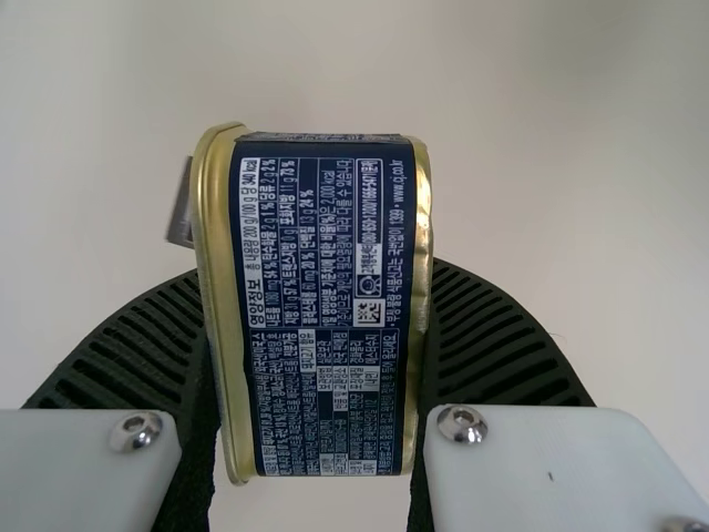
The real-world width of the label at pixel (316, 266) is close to 0.036 m.
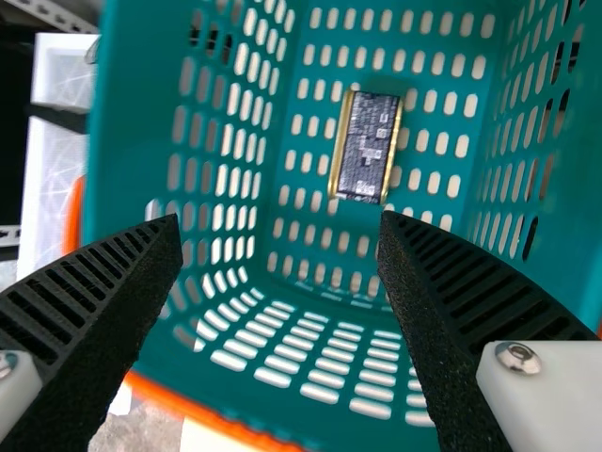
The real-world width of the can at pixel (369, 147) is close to 0.051 m.
